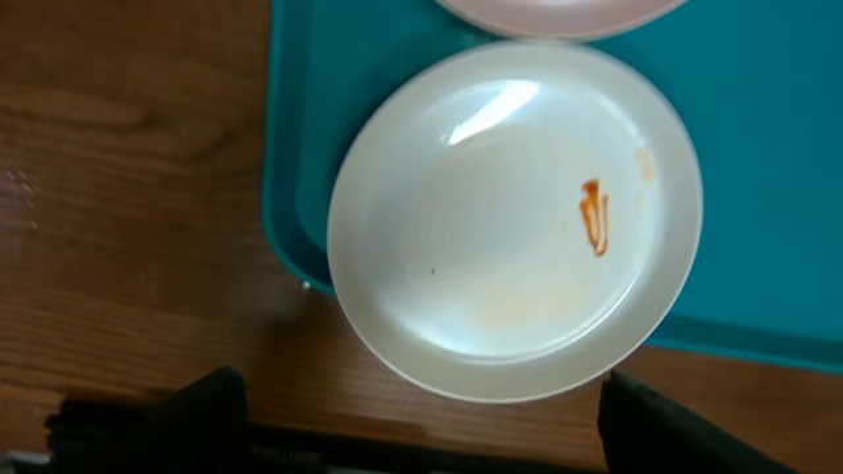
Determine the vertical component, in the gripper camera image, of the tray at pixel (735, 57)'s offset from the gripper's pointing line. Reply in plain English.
Shift 6.1 cm up to line up.
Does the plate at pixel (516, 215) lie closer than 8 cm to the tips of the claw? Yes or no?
no
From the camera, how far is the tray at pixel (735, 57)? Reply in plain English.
I'd estimate 20.6 cm.
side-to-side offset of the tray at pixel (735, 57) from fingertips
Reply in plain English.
15.3 cm to the right to line up with the tray at pixel (735, 57).
